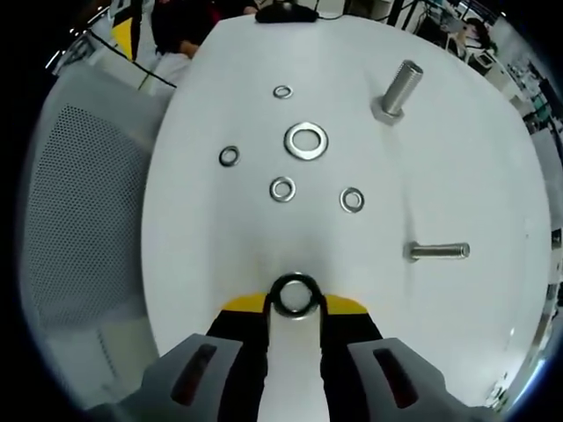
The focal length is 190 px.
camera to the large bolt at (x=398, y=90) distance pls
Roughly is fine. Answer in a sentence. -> It's about 4 inches away.
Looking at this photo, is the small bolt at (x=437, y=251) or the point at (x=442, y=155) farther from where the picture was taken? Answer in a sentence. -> It would be the point at (x=442, y=155).
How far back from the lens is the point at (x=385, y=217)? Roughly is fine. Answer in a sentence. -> I'd estimate 5 inches.
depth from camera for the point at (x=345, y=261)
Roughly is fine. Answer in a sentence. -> I'd estimate 5 inches.
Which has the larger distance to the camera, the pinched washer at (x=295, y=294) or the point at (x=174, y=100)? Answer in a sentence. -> The point at (x=174, y=100) lies farther out.
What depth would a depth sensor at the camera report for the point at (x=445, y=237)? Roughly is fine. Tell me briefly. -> Looks like 5 inches.
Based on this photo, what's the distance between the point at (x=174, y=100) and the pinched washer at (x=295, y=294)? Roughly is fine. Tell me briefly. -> Estimated: 10 inches.
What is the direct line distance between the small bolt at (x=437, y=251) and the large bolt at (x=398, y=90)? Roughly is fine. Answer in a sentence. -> The distance is about 5 inches.
